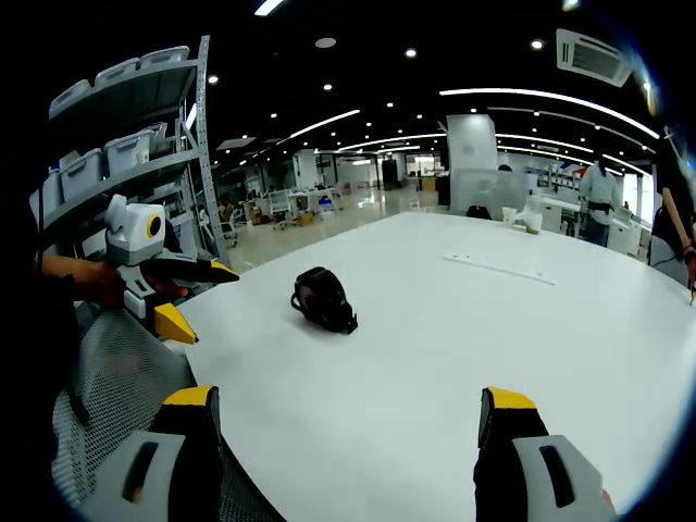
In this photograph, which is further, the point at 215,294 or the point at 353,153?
the point at 353,153

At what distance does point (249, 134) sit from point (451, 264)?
5379 millimetres

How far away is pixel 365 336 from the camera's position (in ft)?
1.050

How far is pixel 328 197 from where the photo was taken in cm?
484.8

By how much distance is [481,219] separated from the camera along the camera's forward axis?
1.017m

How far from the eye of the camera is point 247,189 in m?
4.914

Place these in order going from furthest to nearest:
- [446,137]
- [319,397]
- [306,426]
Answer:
[446,137]
[319,397]
[306,426]

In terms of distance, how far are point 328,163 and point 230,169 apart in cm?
252.1

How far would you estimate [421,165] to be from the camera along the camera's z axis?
192.62 inches

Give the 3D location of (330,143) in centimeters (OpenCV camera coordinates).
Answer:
(-50.7, -318.9, 477.0)

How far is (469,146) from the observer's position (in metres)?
4.024

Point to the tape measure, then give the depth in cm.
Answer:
[323,299], 32.7 cm

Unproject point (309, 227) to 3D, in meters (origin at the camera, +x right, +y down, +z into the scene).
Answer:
(-0.801, -0.951, 4.269)

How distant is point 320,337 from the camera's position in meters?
0.330

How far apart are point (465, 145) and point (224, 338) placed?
18.165ft

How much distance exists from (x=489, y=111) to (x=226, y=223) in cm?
605.9

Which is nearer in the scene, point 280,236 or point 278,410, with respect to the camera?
point 278,410

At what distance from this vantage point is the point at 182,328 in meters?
0.155
